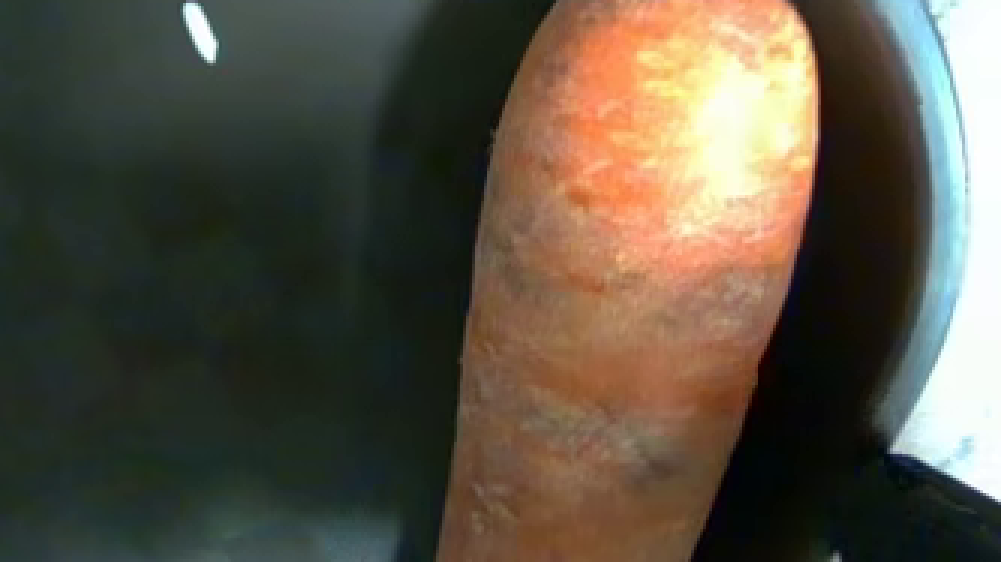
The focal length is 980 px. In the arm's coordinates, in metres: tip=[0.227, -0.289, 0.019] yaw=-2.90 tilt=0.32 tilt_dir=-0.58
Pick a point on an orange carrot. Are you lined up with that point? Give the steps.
Orange carrot: at (650, 181)
Going straight down, the gripper lands at: (420, 398)
Offset right in the image: about 0.024 m
Offset up in the image: about 0.034 m
Image right, in the arm's axes = (cos(yaw), sin(yaw)) = (cos(-2.90), sin(-2.90)) = (-0.971, -0.239)
Image up, in the arm's axes = (-sin(yaw), cos(yaw)) = (0.239, -0.971)
Move = offset right * image right + offset up * image up = 0.024 * (-0.971, -0.239) + 0.034 * (0.239, -0.971) = (-0.015, -0.039) m
Goal = tip + move = (0.227, -0.289) + (-0.015, -0.039) = (0.212, -0.328) m
Length of the move = sqrt((-0.015)^2 + (-0.039)^2) = 0.042 m
Lined up (within 0.02 m)? 0.042 >= 0.02, so no
